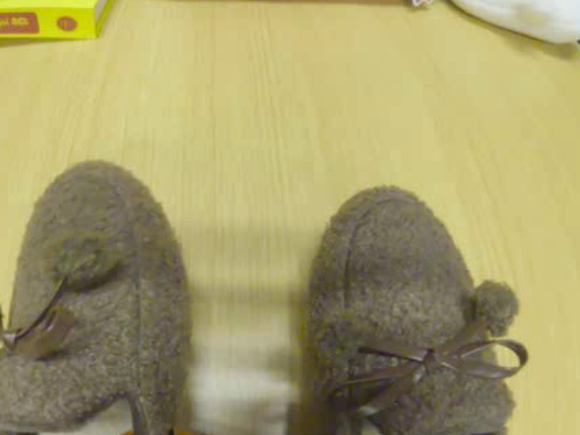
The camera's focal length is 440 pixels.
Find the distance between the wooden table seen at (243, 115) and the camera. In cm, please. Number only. 29.6
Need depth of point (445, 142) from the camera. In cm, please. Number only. 31.8
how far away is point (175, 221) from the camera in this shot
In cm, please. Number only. 23.5
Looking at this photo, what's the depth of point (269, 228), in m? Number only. 0.244
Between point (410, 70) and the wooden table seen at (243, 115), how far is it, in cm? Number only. 17.3
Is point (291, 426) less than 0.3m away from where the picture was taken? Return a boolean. True
